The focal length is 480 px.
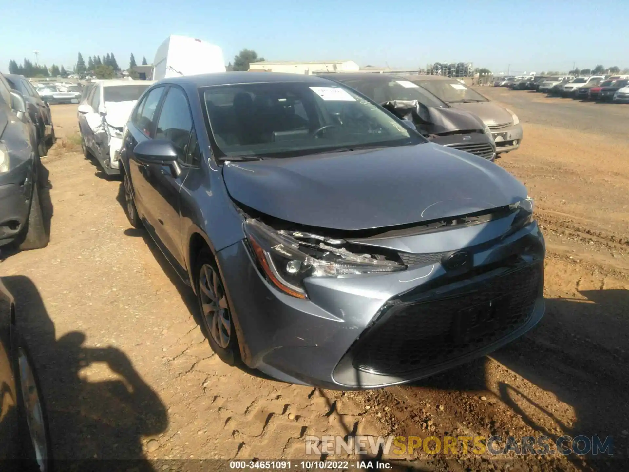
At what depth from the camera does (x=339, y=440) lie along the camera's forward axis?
7.91 feet

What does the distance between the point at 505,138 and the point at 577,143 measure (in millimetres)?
3714

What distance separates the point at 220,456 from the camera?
7.66 ft

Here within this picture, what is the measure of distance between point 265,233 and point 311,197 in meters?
0.32

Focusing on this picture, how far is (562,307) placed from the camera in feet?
11.5

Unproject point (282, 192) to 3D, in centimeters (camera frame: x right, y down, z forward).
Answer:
(-17, -22, 247)

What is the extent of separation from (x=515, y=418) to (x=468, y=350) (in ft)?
1.45

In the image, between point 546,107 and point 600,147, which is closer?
point 600,147

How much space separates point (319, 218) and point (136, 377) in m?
1.59

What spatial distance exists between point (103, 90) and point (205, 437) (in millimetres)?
8241

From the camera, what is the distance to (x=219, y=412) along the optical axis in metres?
2.62

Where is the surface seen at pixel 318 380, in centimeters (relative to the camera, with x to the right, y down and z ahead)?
(2, 69, 228)

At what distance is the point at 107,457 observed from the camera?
7.64 feet

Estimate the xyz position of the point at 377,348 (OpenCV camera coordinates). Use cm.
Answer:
(30, 53, 224)

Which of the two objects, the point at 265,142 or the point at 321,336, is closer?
the point at 321,336

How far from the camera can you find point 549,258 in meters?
4.31

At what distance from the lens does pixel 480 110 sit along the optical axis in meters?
8.84

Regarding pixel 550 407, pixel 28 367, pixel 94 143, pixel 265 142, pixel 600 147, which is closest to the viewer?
pixel 28 367

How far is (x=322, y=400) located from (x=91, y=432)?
4.02 feet

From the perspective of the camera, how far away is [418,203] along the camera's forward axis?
236 centimetres

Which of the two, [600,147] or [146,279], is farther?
[600,147]

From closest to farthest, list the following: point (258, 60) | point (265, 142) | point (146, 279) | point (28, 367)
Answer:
point (28, 367), point (265, 142), point (146, 279), point (258, 60)

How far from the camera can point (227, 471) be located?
225 cm
